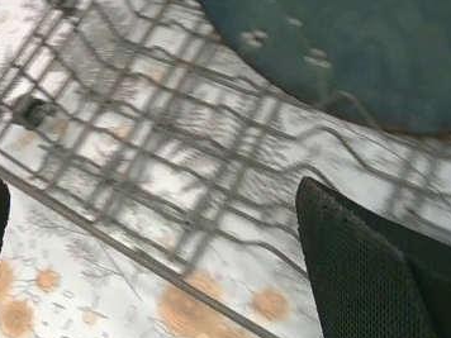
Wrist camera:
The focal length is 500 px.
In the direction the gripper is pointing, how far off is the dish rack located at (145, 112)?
20.0 cm.

